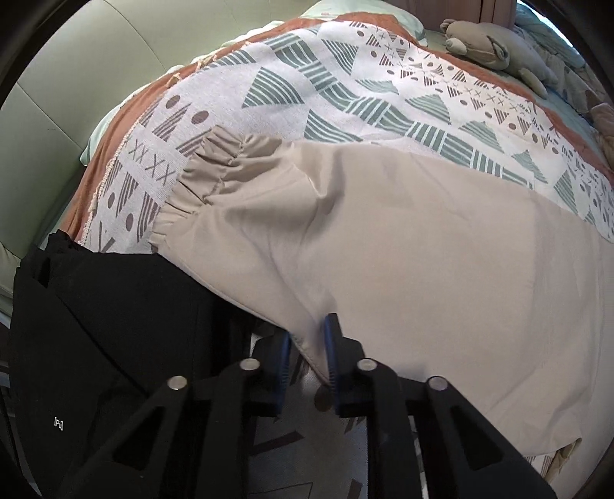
### Which is the far one, the surface at (203, 213) or the surface at (445, 225)? Reply in plain English.
The surface at (445, 225) is farther.

### Let me know the depth of the large beige zip-front jacket near (384, 238). [inches] Reply in plain English.
Close to 5.9 in.

### camera to the surface at (256, 237) longer than camera to the surface at (256, 302)?
yes

### From the camera, how far is the surface at (288, 266), in inches? Reply in plain English.
I'd say 5.3 in.

### How far away does the surface at (425, 183) sit from the point where this was shot, in inches? Reply in plain English.
It's roughly 6.9 in from the lens.

### Guess how far the surface at (358, 70) is from the lens. [inches] Reply in plain English.
Somewhere near 9.7 in.

### Using depth, how far is the large beige zip-front jacket near (384, 238) from the surface at (288, 266), in inches? Reply in plain English.
They're about 2.6 in apart.

### Tell me the distance between the surface at (256, 302) and the surface at (203, 213). [inches] Reply in plain English.
Best guess: 2.6 in.

